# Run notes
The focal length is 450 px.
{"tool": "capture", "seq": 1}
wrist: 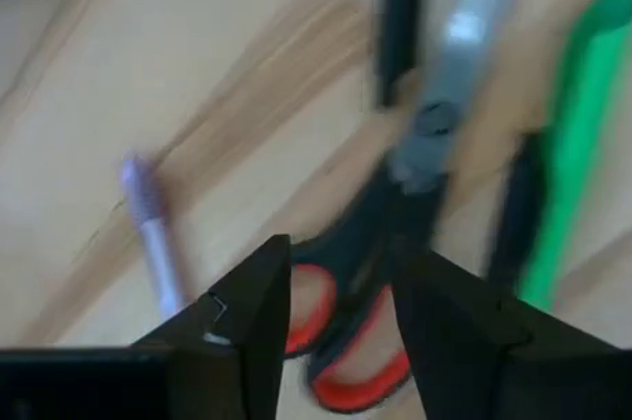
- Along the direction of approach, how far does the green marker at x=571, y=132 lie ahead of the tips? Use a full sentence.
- Measured along the approach axis, the fingertips are short of the green marker at x=571, y=132 by 4.8 centimeters.
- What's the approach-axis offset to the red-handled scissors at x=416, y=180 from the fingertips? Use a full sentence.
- The approach depth from the fingertips to the red-handled scissors at x=416, y=180 is about 5.4 centimeters.
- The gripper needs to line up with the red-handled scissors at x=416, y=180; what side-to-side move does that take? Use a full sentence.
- To be in line with the red-handled scissors at x=416, y=180, the fingertips should slide 3.1 centimeters right.
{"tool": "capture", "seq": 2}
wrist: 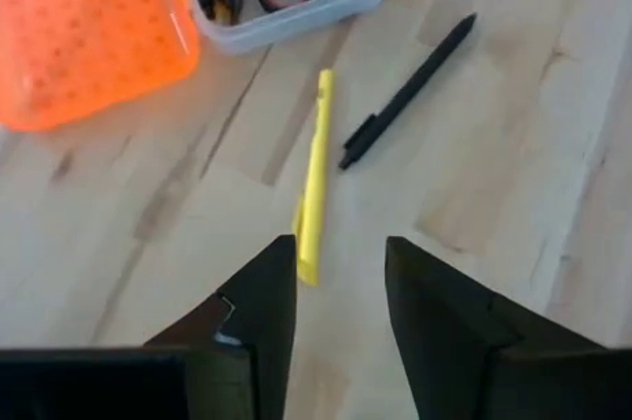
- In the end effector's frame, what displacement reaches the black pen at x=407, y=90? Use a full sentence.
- Measured from the fingertips in the gripper frame, the black pen at x=407, y=90 lies 5.8 centimeters right, 0.9 centimeters up and 19.4 centimeters forward.
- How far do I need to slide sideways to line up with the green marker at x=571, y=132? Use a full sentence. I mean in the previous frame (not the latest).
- The left/right gap between the gripper fingers and the green marker at x=571, y=132 measures 8.1 centimeters right.
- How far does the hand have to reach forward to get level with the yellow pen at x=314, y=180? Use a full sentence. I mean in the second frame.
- The approach-axis offset between the TCP and the yellow pen at x=314, y=180 is 15.8 centimeters.
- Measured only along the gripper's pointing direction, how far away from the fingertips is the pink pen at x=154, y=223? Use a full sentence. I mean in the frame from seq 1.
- Moving straight along its axis, the tool tip reaches the level of the pink pen at x=154, y=223 after 6.0 centimeters.
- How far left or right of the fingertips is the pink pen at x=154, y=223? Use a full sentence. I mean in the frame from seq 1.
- With respect to the gripper tips, the lateral displacement of the pink pen at x=154, y=223 is 6.7 centimeters left.
